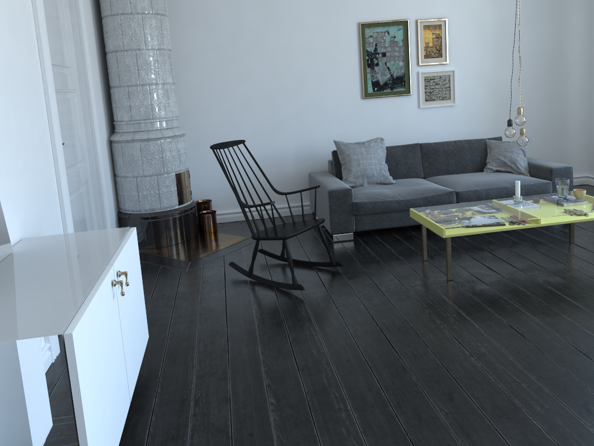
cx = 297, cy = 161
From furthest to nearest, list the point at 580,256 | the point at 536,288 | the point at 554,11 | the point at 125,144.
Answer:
1. the point at 554,11
2. the point at 125,144
3. the point at 580,256
4. the point at 536,288

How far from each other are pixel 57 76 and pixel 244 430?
267 cm

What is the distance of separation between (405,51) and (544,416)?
4.17 m

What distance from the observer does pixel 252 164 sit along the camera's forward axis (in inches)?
217

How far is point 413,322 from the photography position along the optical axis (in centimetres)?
296

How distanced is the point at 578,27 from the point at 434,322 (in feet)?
14.9

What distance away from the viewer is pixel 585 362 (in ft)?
8.01

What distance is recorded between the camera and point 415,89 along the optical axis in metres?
5.68

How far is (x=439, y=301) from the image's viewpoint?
322 centimetres

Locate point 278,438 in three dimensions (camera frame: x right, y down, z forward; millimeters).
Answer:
(-74, 1114, 2059)

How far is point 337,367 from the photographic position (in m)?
2.55

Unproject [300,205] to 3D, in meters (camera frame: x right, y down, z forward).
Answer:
(0.04, 0.48, 5.62)

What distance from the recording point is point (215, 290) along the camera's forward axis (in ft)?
12.0

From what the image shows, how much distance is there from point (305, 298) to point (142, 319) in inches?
45.8

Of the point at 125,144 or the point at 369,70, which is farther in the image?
the point at 369,70

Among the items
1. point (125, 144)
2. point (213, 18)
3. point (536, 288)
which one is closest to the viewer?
point (536, 288)

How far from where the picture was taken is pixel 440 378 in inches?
94.4

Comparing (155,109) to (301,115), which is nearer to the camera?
(155,109)

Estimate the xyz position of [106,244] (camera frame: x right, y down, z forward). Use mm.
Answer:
(-3488, 1513, 9351)

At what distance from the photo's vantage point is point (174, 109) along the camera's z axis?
4.89m

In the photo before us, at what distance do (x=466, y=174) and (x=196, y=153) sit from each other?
2.83 meters

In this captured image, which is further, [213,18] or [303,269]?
[213,18]

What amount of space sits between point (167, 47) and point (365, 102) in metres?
2.17
